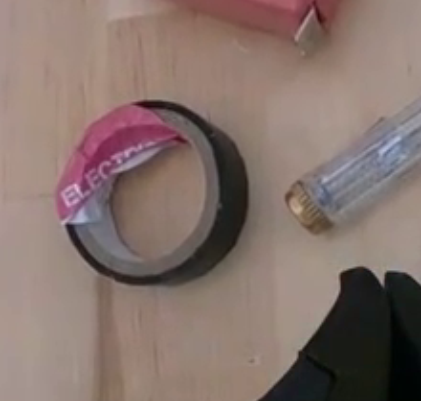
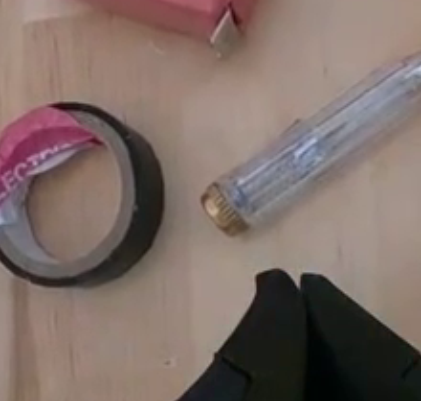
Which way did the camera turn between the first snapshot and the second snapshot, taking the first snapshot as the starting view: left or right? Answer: right
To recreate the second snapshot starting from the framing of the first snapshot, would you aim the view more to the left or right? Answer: right
